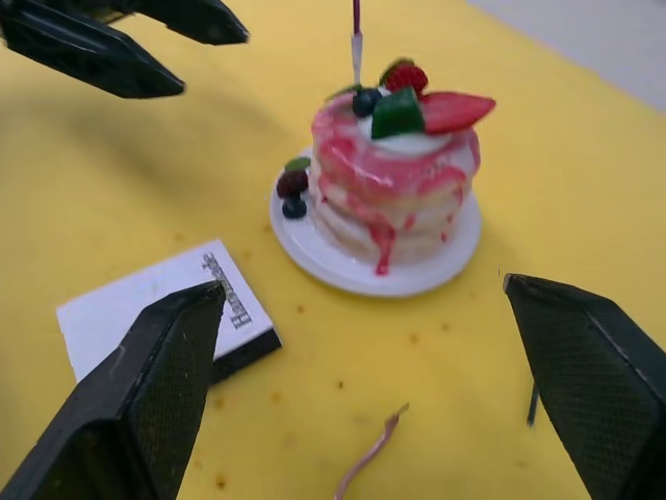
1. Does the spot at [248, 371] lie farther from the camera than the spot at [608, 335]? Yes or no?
yes
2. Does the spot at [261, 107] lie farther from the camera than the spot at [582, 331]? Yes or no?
yes
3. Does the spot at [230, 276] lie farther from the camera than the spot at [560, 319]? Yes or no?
yes
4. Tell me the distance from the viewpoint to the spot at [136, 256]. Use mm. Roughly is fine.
224 millimeters
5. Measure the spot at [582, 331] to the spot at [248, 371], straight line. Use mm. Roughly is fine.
150 millimeters
